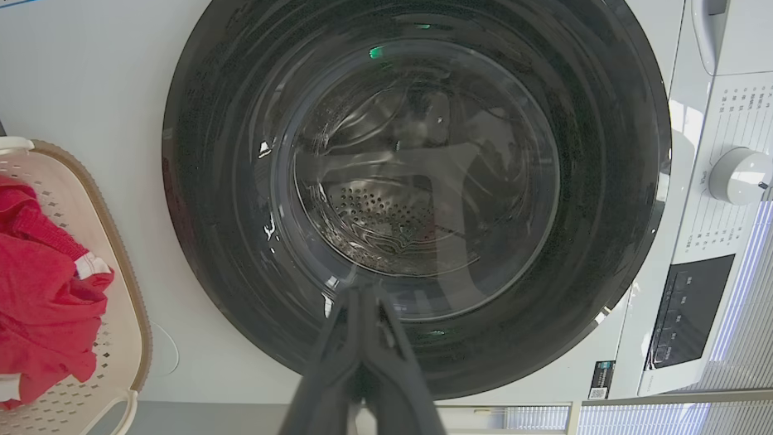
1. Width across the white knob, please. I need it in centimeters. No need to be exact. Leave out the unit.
5
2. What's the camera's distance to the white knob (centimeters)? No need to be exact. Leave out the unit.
34
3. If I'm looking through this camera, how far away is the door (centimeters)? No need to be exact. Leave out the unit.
41
